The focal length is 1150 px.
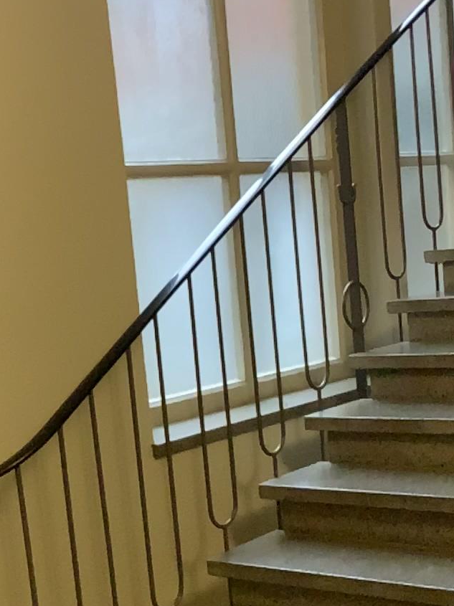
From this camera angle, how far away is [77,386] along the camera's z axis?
3013 millimetres

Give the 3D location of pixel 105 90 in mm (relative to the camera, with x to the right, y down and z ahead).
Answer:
(-374, -648, 3555)

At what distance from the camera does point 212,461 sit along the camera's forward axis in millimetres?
3782

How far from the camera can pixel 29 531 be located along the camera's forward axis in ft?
10.4

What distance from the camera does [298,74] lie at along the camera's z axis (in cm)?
483

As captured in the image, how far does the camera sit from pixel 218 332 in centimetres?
403

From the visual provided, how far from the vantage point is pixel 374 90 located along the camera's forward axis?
4727 mm

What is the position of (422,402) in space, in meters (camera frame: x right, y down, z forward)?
(0.66, 0.34, 3.94)

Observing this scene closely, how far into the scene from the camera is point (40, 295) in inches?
131

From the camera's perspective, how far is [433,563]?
312 centimetres

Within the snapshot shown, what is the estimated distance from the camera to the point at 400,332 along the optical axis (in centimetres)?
432

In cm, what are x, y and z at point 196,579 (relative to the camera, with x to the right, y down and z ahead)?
(-10, 90, 366)
